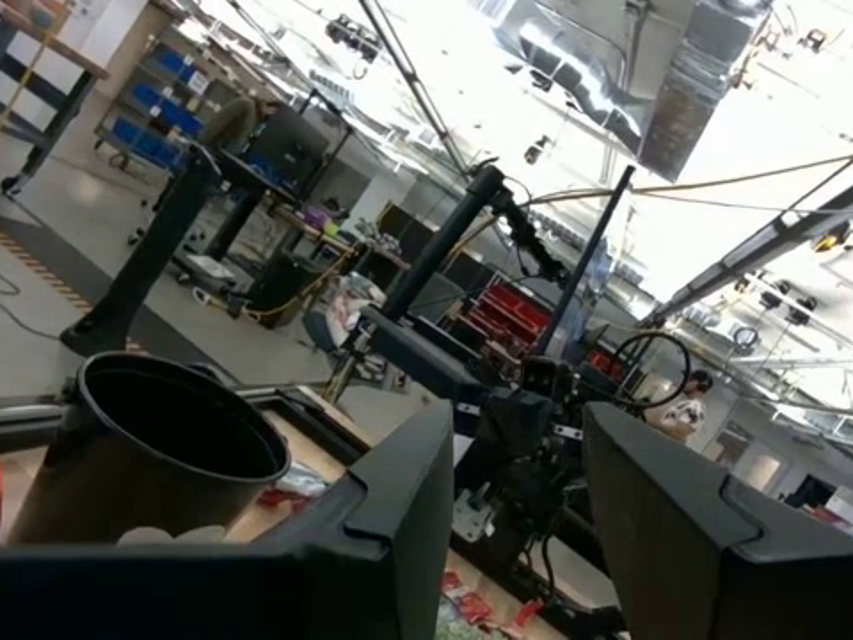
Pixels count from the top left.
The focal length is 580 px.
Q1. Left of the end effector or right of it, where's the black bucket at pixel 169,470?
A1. left

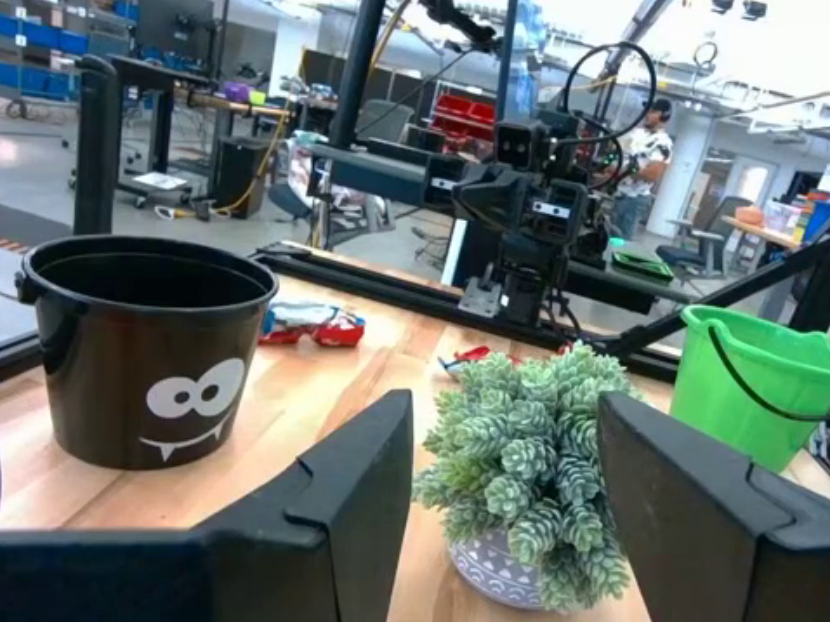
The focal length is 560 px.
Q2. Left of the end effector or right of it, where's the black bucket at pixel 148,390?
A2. left

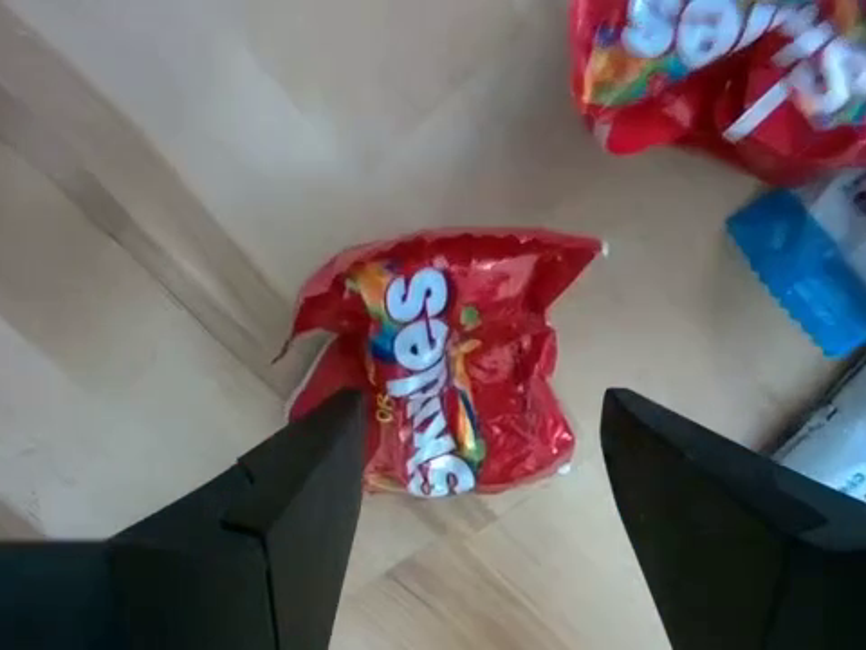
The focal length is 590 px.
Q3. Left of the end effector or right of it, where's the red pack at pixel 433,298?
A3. left

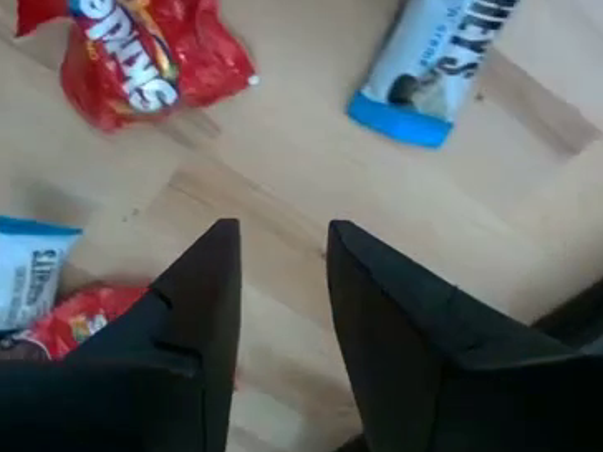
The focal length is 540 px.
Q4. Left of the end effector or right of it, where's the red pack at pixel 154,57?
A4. left

